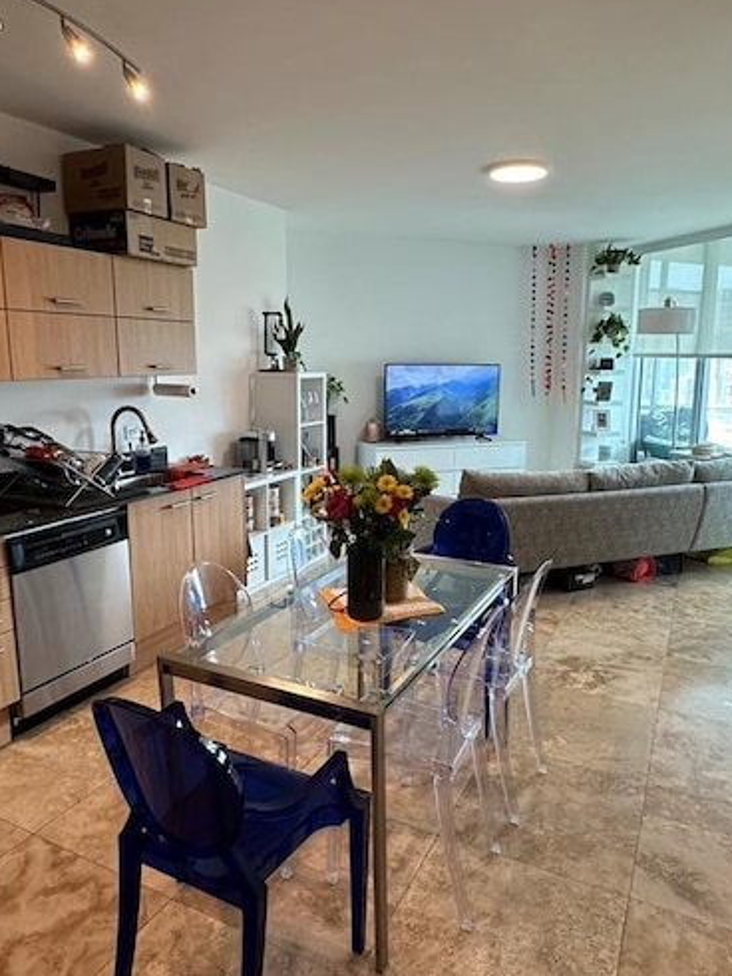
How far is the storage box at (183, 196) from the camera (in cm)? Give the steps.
Opposite edges: (185, 164), (189, 227)
True size: about 34.1 cm
Apparent size = sqrt((189 - 185)^2 + (227 - 164)^2) = 63 px
Focal length: about 670 px
Distance from the camera = focal length * true size / apparent size = 670 * 34.1 / 63 = 362.7 cm
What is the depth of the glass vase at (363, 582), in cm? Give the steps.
Opposite edges: (365, 540), (365, 623)
True size: about 26.9 cm
Apparent size = 623 - 540 = 83 px
Distance from the camera = focal length * true size / apparent size = 670 * 26.9 / 83 = 217.1 cm
